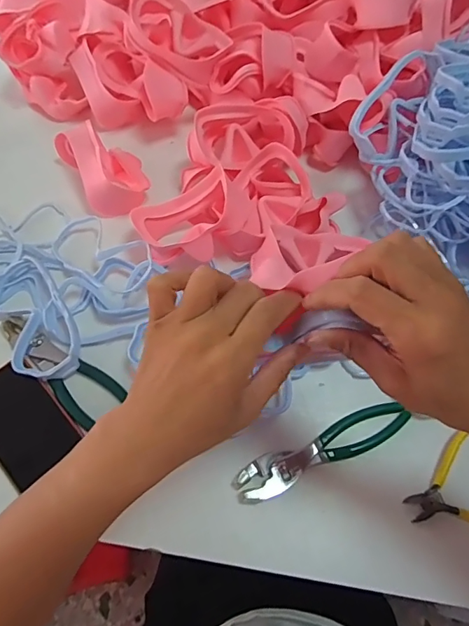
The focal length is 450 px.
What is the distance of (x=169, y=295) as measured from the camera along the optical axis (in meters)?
0.269

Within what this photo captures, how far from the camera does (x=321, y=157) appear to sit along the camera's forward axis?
624 millimetres

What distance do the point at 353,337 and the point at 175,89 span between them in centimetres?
48.2

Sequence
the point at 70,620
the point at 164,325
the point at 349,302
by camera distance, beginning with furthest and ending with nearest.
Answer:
1. the point at 70,620
2. the point at 164,325
3. the point at 349,302

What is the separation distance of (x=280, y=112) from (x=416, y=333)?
0.419m

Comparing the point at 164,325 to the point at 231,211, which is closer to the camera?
the point at 164,325

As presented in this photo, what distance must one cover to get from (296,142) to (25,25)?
1.568 ft

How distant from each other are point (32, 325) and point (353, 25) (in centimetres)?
55.8

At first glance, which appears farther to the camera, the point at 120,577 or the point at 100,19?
the point at 120,577

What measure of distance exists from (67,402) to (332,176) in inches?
18.05

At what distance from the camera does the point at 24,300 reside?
1.772 ft

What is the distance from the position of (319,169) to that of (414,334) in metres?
0.472

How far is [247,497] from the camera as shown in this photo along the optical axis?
0.454m

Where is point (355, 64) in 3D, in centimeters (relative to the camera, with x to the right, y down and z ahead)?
(16.1, -33.1, 57.6)

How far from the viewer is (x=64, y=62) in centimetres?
63.2

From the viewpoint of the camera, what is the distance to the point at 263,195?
566 millimetres

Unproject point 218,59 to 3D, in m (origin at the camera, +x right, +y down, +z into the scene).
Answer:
(-0.022, -0.343, 0.589)

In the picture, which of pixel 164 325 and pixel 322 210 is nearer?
pixel 164 325

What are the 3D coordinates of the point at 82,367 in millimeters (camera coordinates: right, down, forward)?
(-169, 61, 504)

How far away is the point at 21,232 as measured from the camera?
1.868 ft

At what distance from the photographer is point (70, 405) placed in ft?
1.602

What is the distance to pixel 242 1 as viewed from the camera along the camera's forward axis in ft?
2.080

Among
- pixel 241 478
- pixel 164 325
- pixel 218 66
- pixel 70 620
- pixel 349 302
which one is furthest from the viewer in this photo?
pixel 70 620
